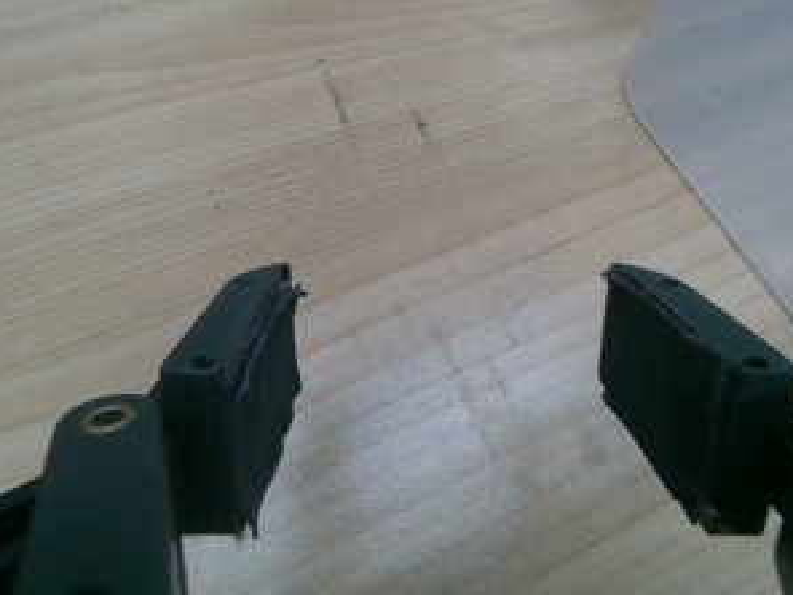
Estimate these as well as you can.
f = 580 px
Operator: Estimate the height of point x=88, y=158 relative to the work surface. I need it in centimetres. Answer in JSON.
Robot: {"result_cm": 0.0}
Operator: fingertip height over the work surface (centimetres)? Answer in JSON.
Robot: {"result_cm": 3.5}
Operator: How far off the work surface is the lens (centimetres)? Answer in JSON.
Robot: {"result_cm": 13.5}
